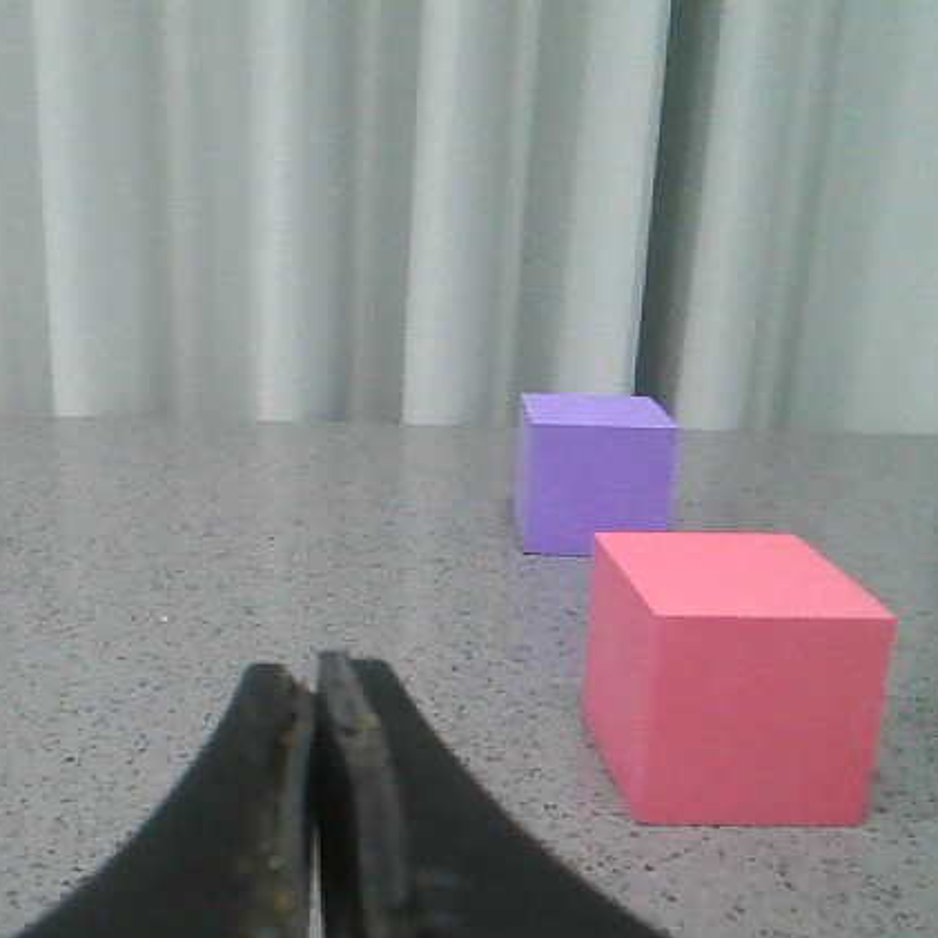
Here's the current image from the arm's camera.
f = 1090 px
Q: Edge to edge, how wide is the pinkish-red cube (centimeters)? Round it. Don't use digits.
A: Eight centimetres
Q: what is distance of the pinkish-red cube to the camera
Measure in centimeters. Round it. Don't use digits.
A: Twenty-eight centimetres
